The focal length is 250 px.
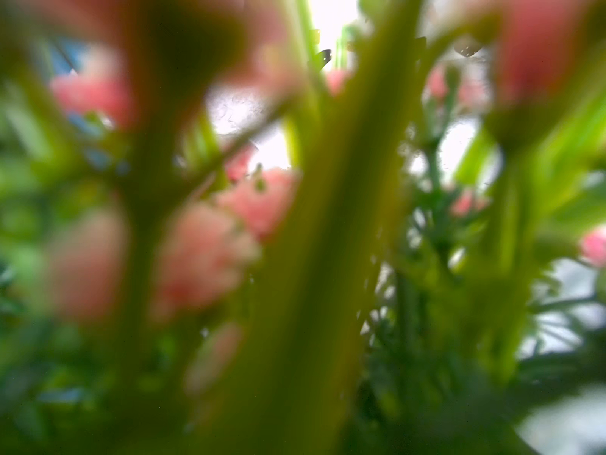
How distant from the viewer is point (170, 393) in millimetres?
78

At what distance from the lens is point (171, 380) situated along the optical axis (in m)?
0.08

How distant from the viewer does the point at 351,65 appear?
0.05 metres

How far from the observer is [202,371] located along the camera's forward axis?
3.45 inches

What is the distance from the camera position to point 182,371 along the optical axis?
8.1 centimetres
